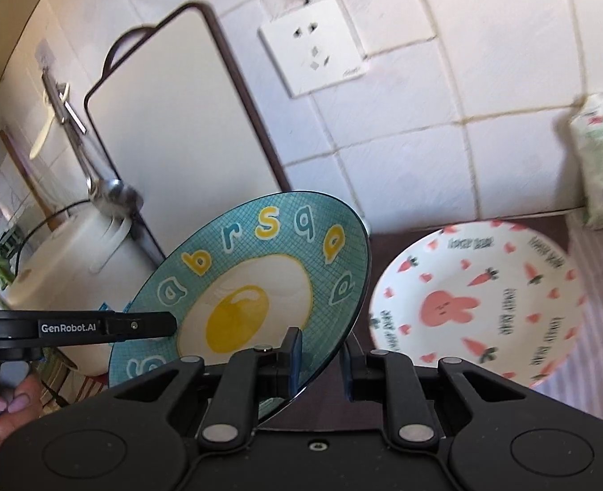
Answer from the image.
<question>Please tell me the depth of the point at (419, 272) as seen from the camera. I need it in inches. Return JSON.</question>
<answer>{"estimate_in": 12.9}</answer>
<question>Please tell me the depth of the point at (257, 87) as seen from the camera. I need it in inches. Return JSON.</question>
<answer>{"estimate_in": 13.8}</answer>
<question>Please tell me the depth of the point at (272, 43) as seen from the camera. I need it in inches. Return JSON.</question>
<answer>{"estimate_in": 12.0}</answer>
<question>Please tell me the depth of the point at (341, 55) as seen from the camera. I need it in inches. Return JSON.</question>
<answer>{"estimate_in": 11.7}</answer>
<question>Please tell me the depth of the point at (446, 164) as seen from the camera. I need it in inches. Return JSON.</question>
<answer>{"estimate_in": 13.6}</answer>
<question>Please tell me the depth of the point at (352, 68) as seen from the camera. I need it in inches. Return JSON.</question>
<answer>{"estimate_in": 12.0}</answer>
